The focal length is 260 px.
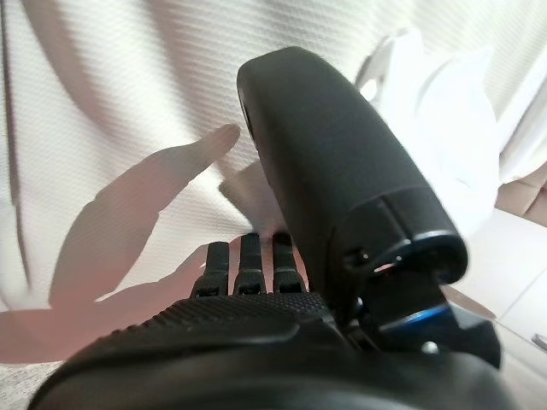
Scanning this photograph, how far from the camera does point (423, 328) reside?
0.05 metres

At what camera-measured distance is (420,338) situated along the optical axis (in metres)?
0.05

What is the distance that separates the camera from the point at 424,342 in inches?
2.00

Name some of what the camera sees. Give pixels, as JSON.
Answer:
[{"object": "white cloth", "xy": [444, 112]}]
